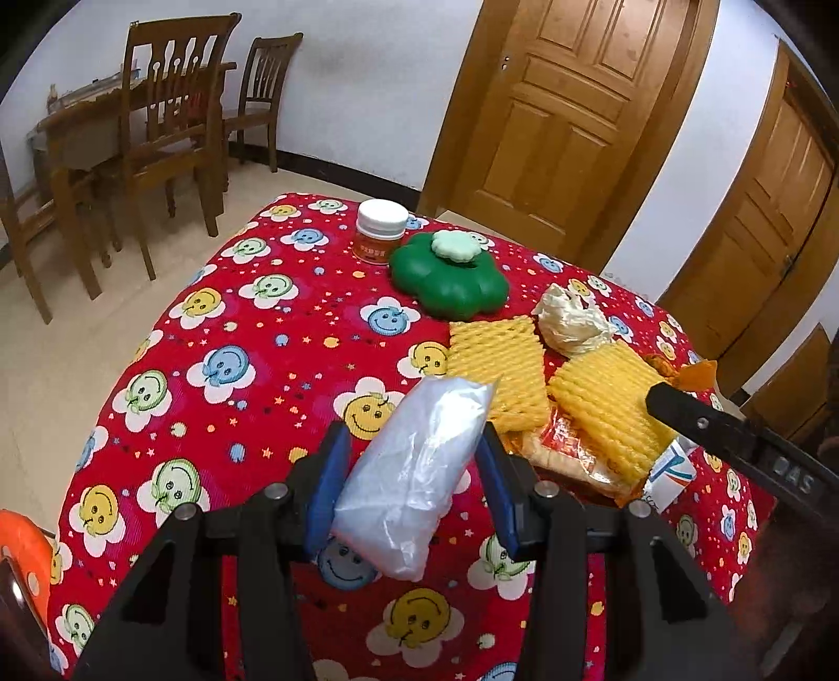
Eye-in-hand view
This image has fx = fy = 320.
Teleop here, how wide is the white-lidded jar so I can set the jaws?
39 mm
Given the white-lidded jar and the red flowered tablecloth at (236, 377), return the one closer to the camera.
the red flowered tablecloth
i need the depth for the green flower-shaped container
225 mm
